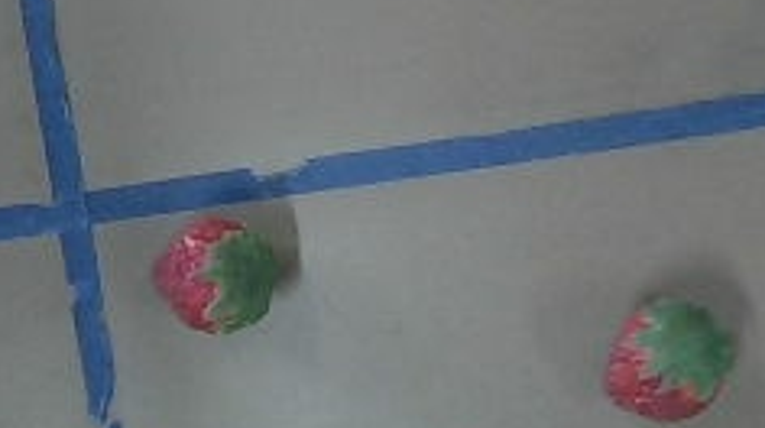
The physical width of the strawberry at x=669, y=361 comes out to 2.9 centimeters.
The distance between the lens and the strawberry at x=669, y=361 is 40.2 centimeters.
